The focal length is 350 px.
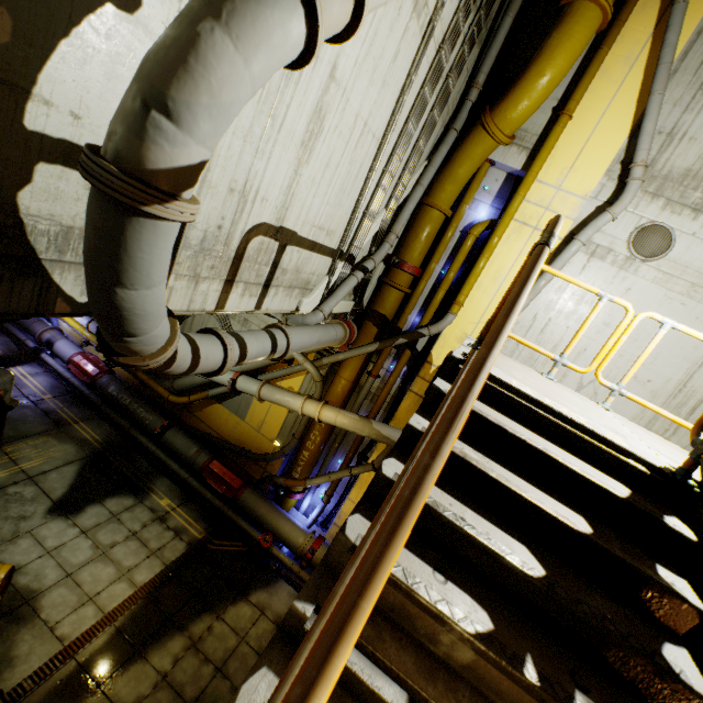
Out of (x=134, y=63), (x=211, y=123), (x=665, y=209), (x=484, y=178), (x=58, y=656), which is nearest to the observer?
(x=211, y=123)

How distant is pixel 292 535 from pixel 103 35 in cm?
1099

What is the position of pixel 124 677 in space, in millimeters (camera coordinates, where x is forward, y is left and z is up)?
(6598, 4258, -6113)

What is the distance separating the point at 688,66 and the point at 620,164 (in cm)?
197

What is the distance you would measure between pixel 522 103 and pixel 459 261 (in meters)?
3.39

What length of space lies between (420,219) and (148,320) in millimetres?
7739

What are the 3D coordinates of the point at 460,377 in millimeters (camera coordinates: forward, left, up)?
(2736, -851, -201)

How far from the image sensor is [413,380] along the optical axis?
10.1 metres

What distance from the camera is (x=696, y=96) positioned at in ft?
23.0

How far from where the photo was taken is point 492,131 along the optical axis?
24.9ft

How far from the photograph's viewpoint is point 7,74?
2.09 metres

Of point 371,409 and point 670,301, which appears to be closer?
point 670,301

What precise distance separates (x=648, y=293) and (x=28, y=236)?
10.2m

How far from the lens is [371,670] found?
5.59ft

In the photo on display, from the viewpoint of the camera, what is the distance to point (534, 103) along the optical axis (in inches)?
282

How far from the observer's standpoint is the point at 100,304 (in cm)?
245

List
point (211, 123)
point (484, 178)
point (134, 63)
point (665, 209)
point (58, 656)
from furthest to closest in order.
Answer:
point (484, 178) > point (665, 209) > point (58, 656) > point (134, 63) > point (211, 123)

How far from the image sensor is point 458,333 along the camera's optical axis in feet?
30.0

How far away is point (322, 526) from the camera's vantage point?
1174 cm

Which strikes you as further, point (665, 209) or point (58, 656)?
point (665, 209)

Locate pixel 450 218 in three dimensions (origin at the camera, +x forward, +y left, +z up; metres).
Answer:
(9.34, -2.64, 3.54)

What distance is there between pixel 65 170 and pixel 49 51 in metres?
0.70

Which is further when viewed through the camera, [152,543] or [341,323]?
[152,543]
